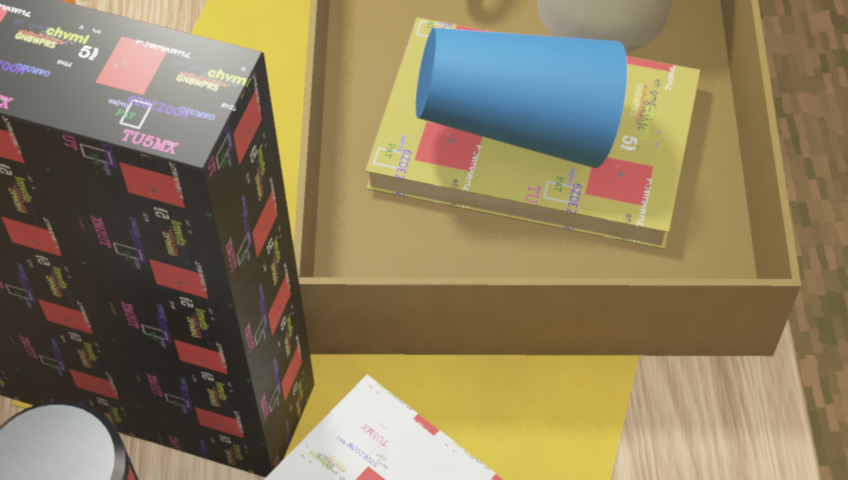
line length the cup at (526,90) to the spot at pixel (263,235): 21.9 cm.
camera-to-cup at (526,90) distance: 80.2 cm.
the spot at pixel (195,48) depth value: 57.5 cm.
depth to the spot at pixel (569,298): 76.7 cm.
